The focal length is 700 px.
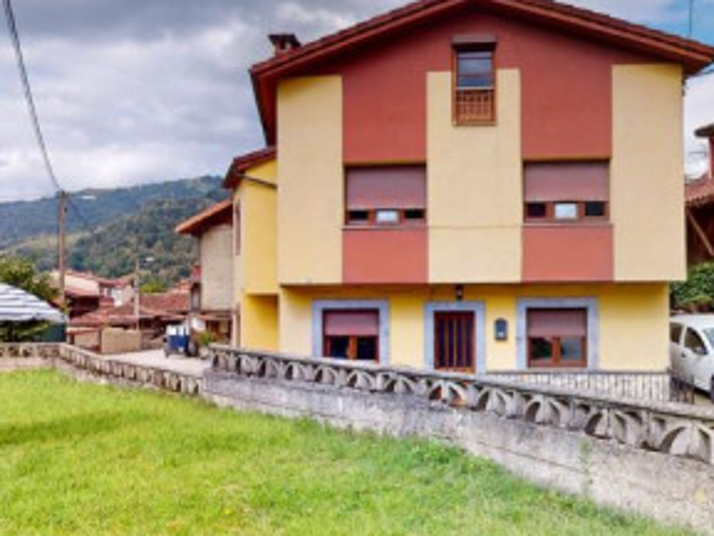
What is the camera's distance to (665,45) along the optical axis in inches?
504

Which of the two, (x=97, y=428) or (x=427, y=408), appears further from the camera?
(x=97, y=428)

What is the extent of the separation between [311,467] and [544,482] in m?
2.48

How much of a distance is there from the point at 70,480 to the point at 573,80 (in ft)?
36.1

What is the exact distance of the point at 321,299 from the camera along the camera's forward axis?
14.4 meters

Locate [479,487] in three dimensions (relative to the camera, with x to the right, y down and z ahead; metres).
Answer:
(1.25, 2.15, 6.70)

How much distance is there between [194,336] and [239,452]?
71.0 feet

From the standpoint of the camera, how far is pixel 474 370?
13763 millimetres

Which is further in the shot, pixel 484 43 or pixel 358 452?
pixel 484 43

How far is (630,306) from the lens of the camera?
13521mm

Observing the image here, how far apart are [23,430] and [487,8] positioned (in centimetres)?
1101

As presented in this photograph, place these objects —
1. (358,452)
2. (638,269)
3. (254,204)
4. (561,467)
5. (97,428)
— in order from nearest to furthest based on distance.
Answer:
(561,467), (358,452), (97,428), (638,269), (254,204)

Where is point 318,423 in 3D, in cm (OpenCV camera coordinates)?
(-49, 234, 1055)

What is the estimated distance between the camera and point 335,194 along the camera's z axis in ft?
45.0

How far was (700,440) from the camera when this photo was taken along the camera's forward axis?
543cm

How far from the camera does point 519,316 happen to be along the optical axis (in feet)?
45.2

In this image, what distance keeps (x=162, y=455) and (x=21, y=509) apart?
2144 mm

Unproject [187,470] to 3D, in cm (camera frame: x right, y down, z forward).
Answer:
(-175, 217, 762)

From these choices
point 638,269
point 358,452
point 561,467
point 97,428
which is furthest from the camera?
point 638,269

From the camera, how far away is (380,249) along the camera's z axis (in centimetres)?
1362

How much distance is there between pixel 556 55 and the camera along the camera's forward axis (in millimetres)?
13395

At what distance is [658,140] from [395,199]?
521 centimetres

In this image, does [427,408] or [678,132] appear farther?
[678,132]
